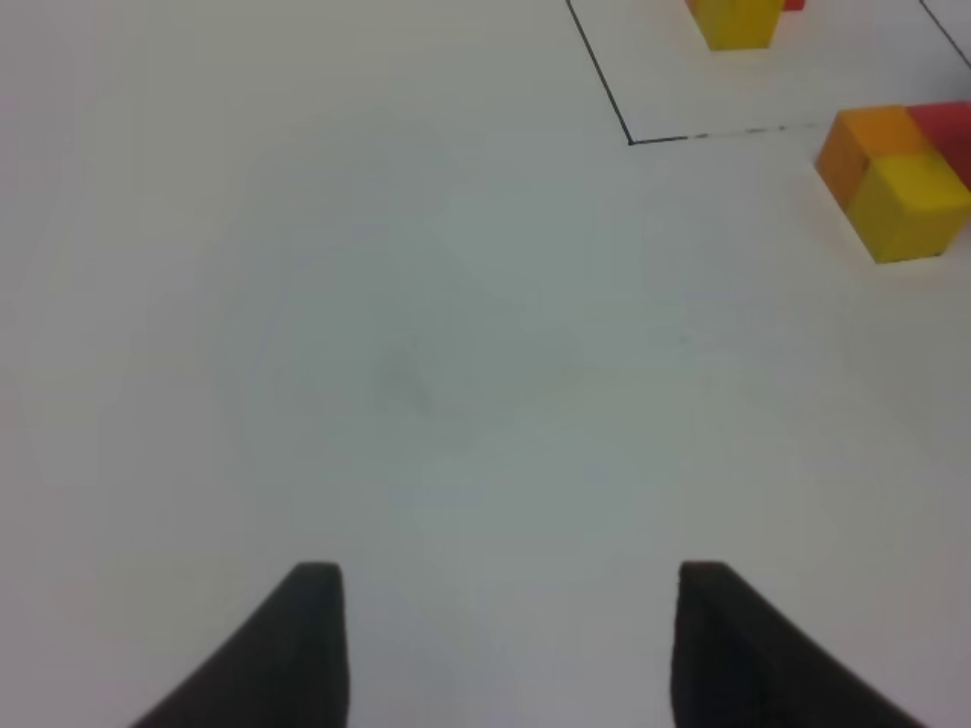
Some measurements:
What's the distance to the yellow block located at column 908, row 211 from the camera position? Give it in mm. A rough figure will do. 472
If you want to line up with the yellow block located at column 908, row 211, is it a left or a right move? right
